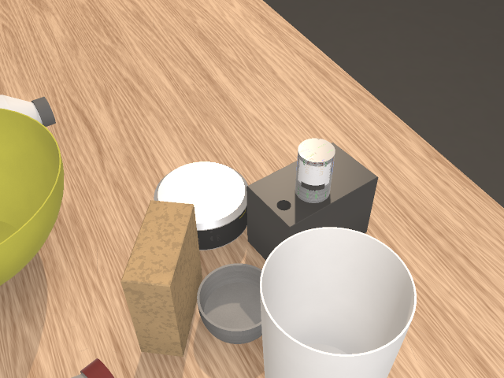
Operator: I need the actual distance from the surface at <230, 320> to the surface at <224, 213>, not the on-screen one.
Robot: approx. 9.1 centimetres
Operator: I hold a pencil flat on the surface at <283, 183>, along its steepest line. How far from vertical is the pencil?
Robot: approx. 90 degrees
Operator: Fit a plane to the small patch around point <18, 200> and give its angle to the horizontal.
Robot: approx. 46 degrees
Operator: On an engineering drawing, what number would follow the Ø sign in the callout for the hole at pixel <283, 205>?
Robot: approx. 1.1 centimetres
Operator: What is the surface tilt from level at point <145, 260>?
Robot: approx. 0 degrees
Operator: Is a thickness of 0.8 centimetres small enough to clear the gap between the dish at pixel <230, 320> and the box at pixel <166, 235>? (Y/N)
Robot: N
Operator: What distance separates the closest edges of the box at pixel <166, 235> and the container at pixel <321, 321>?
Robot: approx. 6.1 centimetres
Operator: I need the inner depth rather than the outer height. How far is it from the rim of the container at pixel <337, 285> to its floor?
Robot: approx. 12.6 centimetres
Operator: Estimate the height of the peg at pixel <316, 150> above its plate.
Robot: approx. 4.2 centimetres
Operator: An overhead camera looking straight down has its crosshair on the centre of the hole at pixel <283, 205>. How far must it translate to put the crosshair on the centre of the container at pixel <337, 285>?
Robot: approx. 12.0 centimetres
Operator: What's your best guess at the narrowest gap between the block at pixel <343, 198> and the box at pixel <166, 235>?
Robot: approx. 5.4 centimetres
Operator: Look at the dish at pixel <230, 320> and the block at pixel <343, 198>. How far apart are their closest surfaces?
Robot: approx. 1.9 centimetres
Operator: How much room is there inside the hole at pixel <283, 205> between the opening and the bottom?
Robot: approx. 1.0 centimetres
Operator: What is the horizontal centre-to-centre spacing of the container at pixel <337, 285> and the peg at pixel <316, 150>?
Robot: approx. 13.4 centimetres
